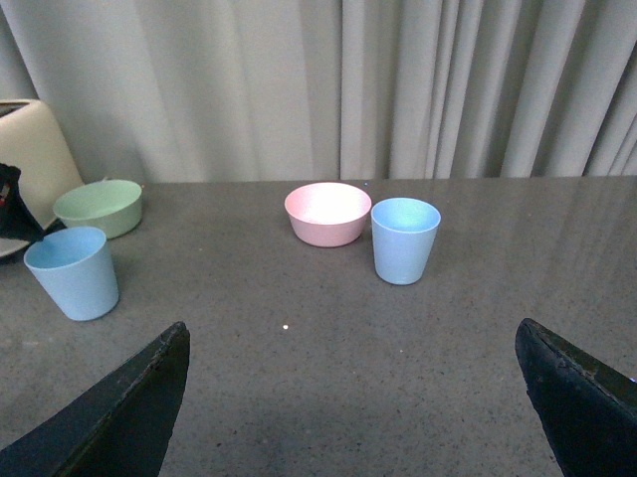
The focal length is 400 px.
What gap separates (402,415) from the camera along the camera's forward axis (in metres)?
0.330

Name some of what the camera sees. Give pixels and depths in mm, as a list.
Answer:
- curtain (398, 89): 640 mm

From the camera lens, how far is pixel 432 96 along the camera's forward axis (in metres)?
0.624

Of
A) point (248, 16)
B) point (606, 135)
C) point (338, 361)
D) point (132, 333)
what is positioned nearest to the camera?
point (338, 361)

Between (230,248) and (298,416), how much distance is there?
0.904ft

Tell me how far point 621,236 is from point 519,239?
0.496 feet

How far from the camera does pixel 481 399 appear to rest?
34.1 cm

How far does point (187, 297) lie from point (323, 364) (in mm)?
186

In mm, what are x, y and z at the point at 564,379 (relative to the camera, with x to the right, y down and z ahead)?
(51, 28, 82)

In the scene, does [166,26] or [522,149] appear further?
[522,149]

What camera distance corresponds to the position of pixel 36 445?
2.39 inches

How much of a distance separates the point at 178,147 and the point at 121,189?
121 millimetres

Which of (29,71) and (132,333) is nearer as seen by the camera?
(132,333)

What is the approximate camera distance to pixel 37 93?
649mm

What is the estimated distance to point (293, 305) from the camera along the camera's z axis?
17.58 inches

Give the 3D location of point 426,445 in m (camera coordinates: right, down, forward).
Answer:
(0.084, 0.159, 0.308)

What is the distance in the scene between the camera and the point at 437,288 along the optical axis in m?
0.468

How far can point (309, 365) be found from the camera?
37.6 centimetres
